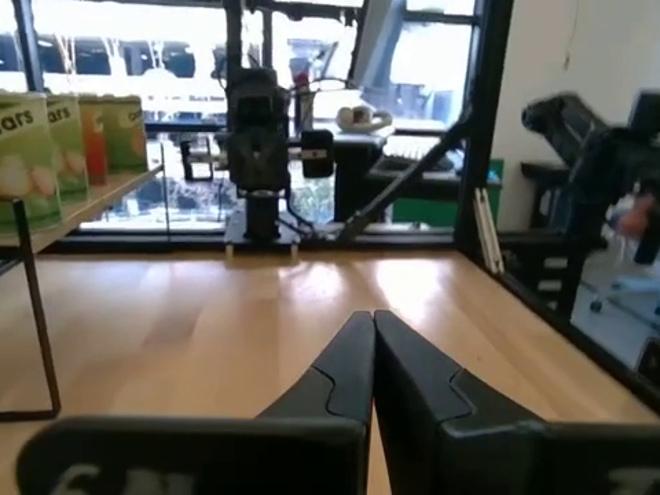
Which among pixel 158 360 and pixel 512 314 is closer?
pixel 158 360

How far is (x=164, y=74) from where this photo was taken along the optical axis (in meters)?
2.829

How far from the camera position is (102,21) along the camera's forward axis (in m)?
2.742

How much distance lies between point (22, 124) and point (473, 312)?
1.662ft

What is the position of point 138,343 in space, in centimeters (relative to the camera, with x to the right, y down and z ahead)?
(-20.1, 10.0, 46.2)

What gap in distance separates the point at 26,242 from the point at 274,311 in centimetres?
29.2

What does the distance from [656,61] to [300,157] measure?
3456 millimetres

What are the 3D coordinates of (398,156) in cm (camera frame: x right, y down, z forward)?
(19.7, -26.5, 129.8)

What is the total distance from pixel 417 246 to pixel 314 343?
1.254ft

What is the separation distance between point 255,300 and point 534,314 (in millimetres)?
361

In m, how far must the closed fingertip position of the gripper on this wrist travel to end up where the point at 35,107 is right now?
0.327

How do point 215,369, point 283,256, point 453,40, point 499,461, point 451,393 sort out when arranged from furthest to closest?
point 453,40 > point 283,256 > point 215,369 > point 451,393 > point 499,461

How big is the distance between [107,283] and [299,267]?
0.272 m

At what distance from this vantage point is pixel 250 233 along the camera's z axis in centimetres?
75.6

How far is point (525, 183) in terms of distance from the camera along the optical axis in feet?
11.090

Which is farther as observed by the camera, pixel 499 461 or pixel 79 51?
pixel 79 51

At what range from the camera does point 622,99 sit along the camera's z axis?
304.1 centimetres

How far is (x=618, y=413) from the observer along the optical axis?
38.9cm

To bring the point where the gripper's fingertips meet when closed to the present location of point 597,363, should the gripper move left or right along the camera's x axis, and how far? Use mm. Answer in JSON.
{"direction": "right", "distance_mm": 274}

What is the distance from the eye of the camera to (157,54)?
2794 millimetres

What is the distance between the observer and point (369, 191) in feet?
4.050

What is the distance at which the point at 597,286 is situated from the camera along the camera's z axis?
3157 millimetres

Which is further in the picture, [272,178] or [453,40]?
[453,40]

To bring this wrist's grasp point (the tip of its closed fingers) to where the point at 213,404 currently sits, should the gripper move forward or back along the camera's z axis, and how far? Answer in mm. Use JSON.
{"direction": "forward", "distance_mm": 267}

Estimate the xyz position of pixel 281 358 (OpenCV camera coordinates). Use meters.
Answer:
(-0.049, 0.112, 0.448)

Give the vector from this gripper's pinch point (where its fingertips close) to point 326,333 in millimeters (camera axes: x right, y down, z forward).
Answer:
(-13, 77, 391)

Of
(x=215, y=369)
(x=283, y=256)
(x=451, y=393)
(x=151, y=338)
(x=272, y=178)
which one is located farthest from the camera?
(x=283, y=256)
